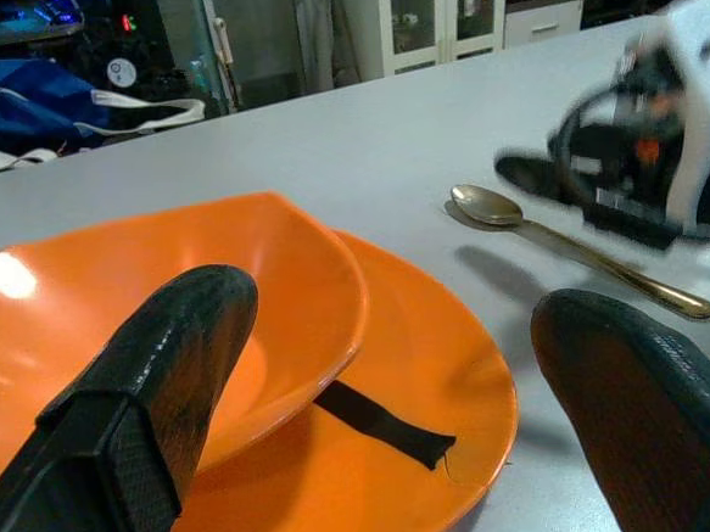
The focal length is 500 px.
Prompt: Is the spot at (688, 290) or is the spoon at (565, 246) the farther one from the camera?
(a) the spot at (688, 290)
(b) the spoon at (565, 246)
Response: b

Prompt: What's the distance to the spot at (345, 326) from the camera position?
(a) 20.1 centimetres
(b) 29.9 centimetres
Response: a

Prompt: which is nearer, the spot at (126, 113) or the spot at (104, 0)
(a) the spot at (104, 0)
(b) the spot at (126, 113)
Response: b

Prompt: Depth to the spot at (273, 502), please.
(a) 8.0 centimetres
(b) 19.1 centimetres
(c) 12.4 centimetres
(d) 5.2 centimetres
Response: b

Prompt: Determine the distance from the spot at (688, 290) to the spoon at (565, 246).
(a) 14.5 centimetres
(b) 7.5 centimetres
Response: b

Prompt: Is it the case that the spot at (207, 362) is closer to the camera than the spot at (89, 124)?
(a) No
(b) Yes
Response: b

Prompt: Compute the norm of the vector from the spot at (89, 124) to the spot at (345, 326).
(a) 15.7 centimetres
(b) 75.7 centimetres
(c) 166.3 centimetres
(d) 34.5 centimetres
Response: b

